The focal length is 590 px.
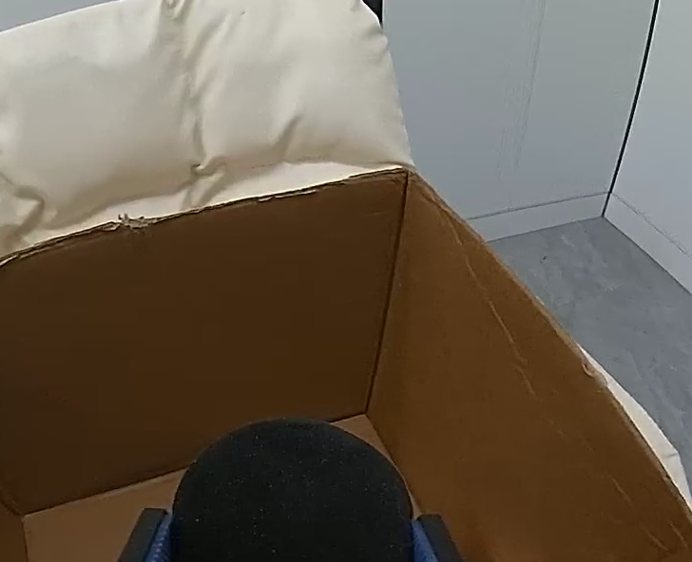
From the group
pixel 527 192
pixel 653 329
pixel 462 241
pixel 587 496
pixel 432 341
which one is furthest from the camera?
pixel 527 192

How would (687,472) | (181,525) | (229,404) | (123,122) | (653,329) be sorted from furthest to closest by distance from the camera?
1. (653,329)
2. (687,472)
3. (123,122)
4. (229,404)
5. (181,525)

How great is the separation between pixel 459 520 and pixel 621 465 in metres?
0.17

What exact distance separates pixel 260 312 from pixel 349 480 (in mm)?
229

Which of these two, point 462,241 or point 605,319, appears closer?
point 462,241

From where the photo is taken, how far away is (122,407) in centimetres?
33.5

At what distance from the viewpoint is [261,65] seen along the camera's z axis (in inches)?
17.63

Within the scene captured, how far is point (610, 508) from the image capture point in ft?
0.70

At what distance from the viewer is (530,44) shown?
110.0cm

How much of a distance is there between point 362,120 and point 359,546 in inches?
15.97

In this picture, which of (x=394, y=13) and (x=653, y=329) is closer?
(x=394, y=13)

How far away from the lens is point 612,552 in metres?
0.21

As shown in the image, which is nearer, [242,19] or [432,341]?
[432,341]

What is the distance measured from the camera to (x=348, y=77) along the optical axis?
1.506 feet

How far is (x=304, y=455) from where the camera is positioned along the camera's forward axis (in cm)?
11.8

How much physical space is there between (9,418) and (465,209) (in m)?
1.14

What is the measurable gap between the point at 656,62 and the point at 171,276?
137.5 cm

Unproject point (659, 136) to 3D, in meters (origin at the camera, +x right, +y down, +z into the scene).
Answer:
(0.783, -0.388, 1.290)

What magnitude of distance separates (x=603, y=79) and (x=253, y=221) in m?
1.24

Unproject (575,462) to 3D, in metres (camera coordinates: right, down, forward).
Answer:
(0.103, 0.076, 0.235)

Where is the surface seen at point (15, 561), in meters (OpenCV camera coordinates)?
(-0.219, 0.181, 0.310)

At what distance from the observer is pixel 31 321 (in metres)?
0.27

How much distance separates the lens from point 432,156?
1179 millimetres
